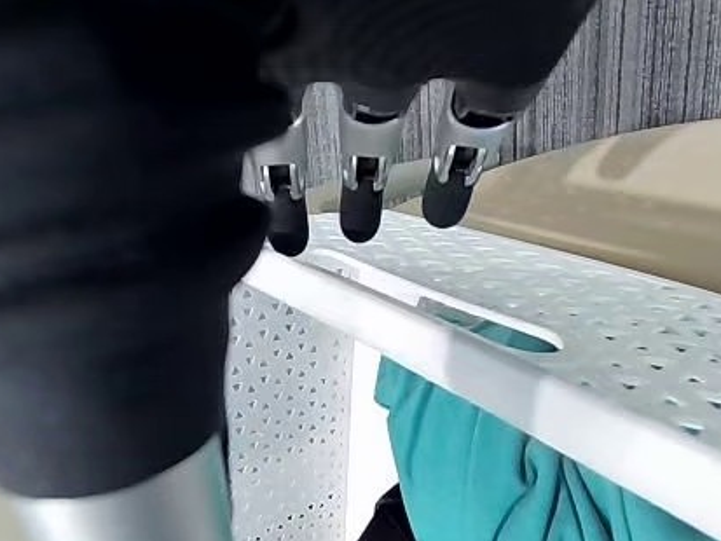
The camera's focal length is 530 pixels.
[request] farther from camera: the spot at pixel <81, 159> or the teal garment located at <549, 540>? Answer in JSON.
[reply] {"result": "teal garment located at <549, 540>"}
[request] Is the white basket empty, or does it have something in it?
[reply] The white basket has some fabric in it.
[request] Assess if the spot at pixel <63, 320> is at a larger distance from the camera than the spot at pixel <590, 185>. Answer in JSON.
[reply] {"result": false}
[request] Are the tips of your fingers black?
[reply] Yes, your fingertips are black.
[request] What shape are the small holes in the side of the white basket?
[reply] Small triangles
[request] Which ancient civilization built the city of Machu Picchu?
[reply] The Inca civilization built Machu Picchu.
